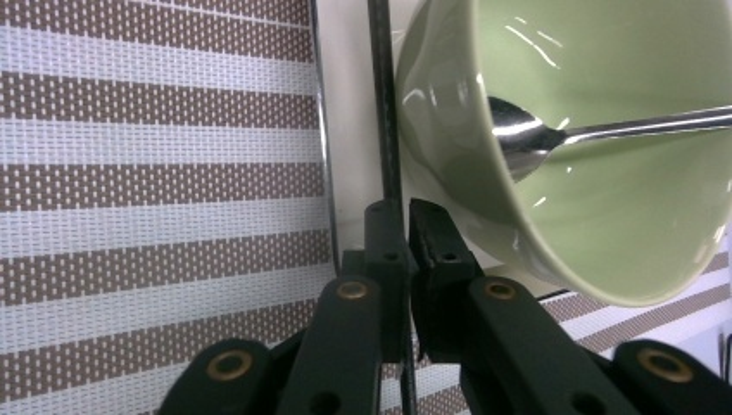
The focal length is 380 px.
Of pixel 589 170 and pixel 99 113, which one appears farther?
pixel 589 170

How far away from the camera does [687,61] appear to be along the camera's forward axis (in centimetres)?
13.3

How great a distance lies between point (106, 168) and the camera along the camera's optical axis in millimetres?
99

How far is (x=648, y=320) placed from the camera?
0.727ft

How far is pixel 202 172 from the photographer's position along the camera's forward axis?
0.110 meters

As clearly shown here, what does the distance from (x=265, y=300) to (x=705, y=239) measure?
13.8 cm

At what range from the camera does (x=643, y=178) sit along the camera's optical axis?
5.52 inches

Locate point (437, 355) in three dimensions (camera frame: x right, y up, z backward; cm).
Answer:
(1.5, -3.2, -8.1)

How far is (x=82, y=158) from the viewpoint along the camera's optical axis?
9.6cm

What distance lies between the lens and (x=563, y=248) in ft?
0.435

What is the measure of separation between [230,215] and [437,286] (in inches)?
2.68

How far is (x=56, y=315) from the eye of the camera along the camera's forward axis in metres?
0.093

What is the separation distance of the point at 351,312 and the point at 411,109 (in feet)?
0.200

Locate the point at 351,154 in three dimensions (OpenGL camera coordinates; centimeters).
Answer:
(-0.5, 1.8, -13.0)

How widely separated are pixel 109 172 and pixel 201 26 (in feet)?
0.163

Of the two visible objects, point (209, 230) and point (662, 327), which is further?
point (662, 327)

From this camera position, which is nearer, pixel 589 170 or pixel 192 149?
pixel 192 149

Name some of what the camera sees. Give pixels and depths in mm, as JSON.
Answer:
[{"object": "thin black chopstick", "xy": [380, 104], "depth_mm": 131}]
